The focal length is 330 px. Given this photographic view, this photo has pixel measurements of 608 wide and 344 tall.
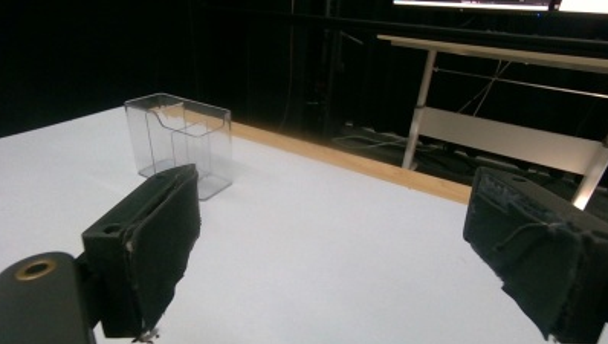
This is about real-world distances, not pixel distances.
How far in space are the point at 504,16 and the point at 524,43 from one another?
0.631 m

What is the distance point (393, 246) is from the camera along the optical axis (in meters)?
0.353

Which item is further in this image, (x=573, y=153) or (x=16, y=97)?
(x=573, y=153)

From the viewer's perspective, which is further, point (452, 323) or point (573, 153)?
point (573, 153)

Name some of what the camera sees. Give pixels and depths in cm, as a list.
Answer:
- holder (177, 141): 38.1 cm

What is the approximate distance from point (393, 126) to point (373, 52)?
1.622 feet

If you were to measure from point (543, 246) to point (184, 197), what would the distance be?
0.271 ft

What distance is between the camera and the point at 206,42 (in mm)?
1525

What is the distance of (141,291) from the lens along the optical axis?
68mm

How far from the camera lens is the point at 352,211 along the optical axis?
16.04 inches

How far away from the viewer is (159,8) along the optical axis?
1.288 meters

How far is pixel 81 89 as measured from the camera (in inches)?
43.09

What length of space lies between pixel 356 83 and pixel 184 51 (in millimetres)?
1119

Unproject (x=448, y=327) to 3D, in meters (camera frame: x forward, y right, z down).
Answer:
(0.270, 0.117, 0.126)

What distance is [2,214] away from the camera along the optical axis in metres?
0.358

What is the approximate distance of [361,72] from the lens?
212.1 cm

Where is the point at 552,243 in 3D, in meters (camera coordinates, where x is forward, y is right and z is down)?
(0.066, 0.049, 0.014)

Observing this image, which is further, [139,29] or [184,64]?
[184,64]
